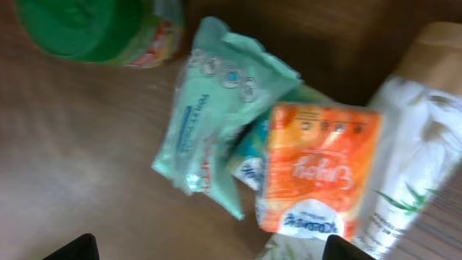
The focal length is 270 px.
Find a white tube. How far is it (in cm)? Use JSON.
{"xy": [411, 159], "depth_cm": 13.3}
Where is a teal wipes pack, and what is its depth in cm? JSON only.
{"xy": [218, 117], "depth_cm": 16.1}
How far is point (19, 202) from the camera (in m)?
0.317
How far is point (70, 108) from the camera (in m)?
0.261
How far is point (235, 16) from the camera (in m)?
0.192
